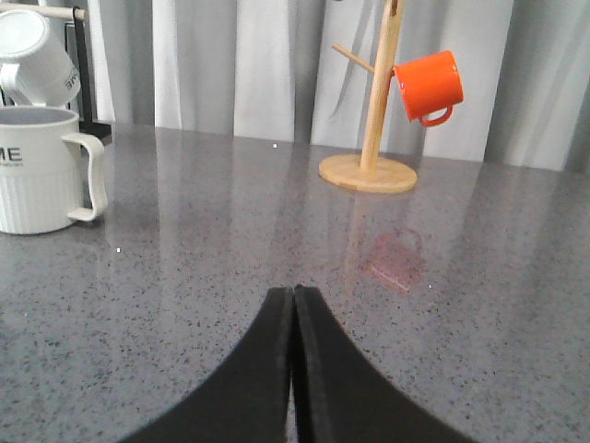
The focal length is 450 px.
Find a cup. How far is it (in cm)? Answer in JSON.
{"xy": [41, 140], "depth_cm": 36.3}
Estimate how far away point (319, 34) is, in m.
0.724
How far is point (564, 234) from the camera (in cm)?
48.9
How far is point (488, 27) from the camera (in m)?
0.646
